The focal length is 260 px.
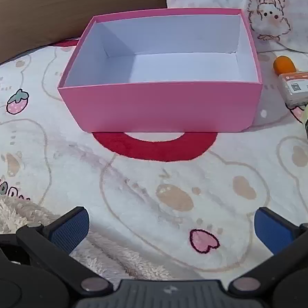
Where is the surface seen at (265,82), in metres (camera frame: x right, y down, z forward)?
(0.207, -0.133, 0.442)

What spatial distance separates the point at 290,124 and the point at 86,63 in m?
0.370

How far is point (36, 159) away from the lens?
16.30 inches

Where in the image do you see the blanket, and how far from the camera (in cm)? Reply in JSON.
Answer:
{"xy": [131, 184], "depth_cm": 37.0}

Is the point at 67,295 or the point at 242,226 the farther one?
the point at 242,226

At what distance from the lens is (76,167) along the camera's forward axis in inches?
15.11

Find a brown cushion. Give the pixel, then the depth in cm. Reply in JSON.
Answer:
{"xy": [55, 4], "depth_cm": 52.1}

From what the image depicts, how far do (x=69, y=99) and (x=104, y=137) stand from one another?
9.3 cm

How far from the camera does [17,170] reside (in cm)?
41.5

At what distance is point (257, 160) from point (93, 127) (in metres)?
0.267

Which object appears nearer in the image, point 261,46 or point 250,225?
point 250,225

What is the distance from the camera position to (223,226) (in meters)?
0.319

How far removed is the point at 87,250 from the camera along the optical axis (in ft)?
0.785

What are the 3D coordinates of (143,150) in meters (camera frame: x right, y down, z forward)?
(-0.017, -0.006, 0.403)

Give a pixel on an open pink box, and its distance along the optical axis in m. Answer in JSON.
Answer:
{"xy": [161, 101], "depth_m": 0.352}

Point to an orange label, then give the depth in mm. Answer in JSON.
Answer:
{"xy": [300, 89], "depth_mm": 385}

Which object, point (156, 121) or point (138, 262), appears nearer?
point (138, 262)

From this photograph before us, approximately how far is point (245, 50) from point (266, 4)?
140mm

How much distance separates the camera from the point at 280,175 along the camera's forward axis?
34.3 cm

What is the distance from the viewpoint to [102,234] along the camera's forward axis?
331 millimetres

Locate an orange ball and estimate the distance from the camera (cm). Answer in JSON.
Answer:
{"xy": [283, 65], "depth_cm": 41.8}

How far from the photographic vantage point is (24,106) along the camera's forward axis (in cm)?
50.7
